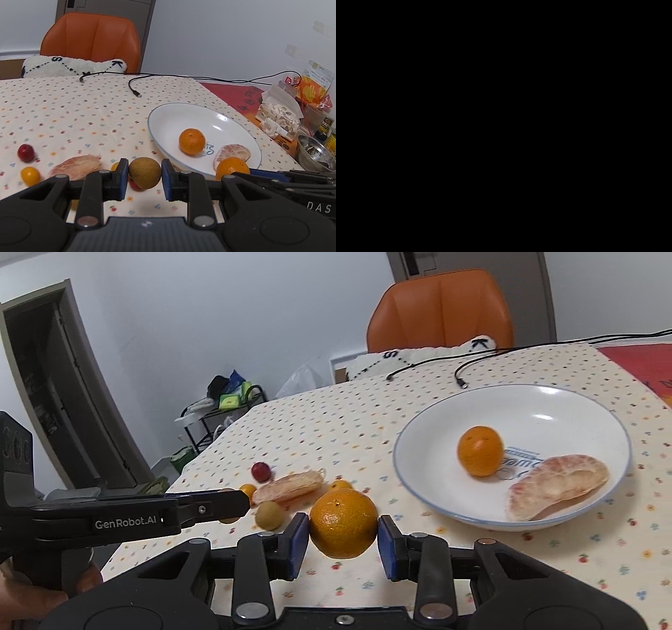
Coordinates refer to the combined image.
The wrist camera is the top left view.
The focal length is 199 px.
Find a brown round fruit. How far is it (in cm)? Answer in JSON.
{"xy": [144, 172], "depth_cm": 13.8}
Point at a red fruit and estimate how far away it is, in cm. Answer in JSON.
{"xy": [26, 153], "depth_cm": 22.9}
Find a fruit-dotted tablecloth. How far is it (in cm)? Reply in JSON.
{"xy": [41, 109], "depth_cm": 35.3}
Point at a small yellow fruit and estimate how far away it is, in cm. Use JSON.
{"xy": [30, 175], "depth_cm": 19.9}
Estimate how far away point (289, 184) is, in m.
0.127
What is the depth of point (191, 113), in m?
0.406
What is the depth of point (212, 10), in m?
1.146
